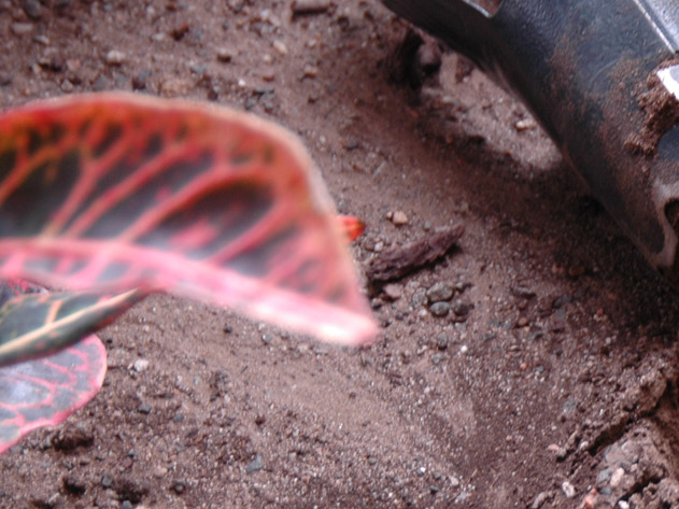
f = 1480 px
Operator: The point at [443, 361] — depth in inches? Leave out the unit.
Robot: 15.1
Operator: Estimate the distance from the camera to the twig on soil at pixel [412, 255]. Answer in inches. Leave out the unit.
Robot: 15.8
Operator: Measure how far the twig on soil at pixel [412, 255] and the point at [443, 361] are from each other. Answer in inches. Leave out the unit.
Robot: 1.4
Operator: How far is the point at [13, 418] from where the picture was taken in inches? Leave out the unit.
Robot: 11.2
